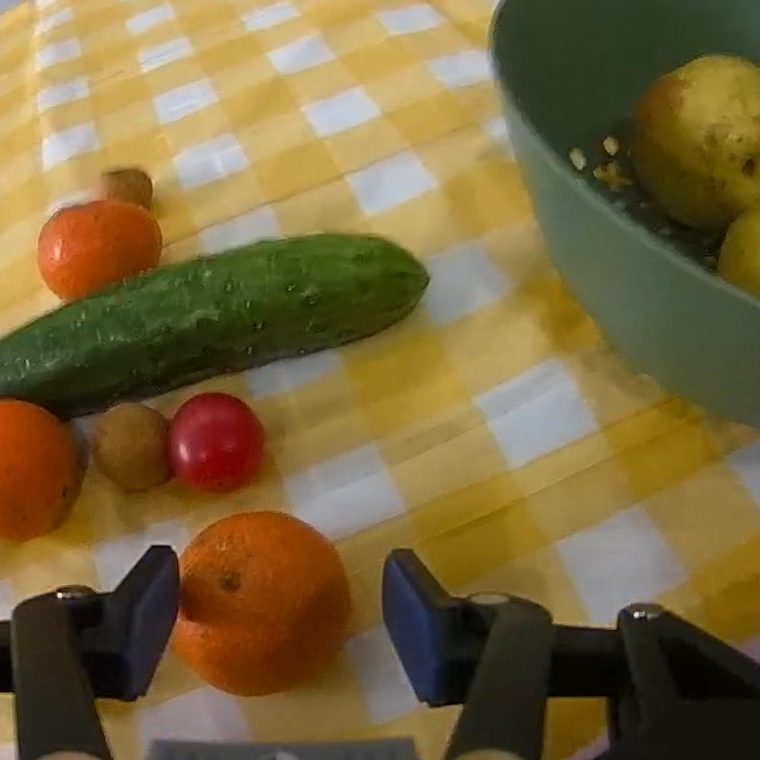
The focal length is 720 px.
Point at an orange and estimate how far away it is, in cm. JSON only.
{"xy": [262, 599], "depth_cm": 13.7}
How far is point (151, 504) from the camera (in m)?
0.21
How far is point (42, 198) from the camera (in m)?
0.31
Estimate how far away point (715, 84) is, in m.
0.18
